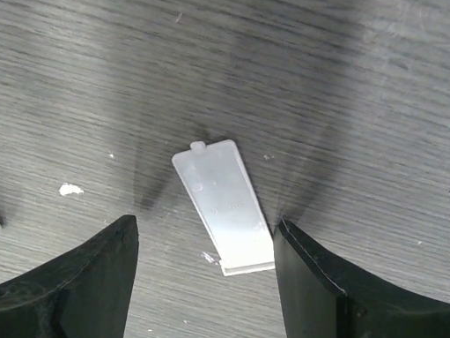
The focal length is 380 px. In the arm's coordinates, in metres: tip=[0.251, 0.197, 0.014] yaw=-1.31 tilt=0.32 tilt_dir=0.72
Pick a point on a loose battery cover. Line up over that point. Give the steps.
Loose battery cover: pixel (224, 206)
Going straight down, the gripper lands at: (206, 218)
Gap right in the image: about 0.007 m
Gap up in the image: about 0.006 m
Image right, in the arm's axes = (cos(yaw), sin(yaw)) = (cos(-1.31), sin(-1.31)) = (0.258, -0.966)
Image up, in the arm's axes = (-sin(yaw), cos(yaw)) = (0.966, 0.258)
Move = gap right * image right + gap up * image up = 0.007 * (0.258, -0.966) + 0.006 * (0.966, 0.258) = (0.008, -0.005) m
Goal = tip + move = (0.251, 0.197) + (0.008, -0.005) = (0.259, 0.192) m
Length of the move = sqrt(0.008^2 + (-0.005)^2) = 0.009 m
Lined up to begin with (within 0.02 m)? 0.009 < 0.02, so yes
